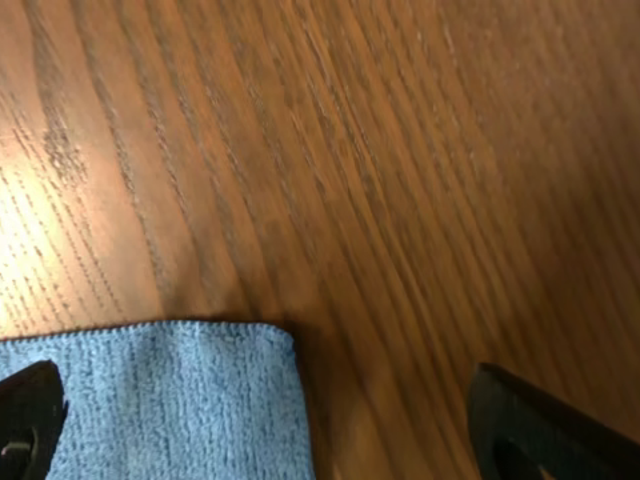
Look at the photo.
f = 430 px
Say whether the arm needs to shift left or right to align with the ribbed blue cloth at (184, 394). Reply in plain English.
Left, I think.
I need the approach-axis distance from the fingertips to the ribbed blue cloth. Reply in plain English.
Around 4.0 centimeters to go.
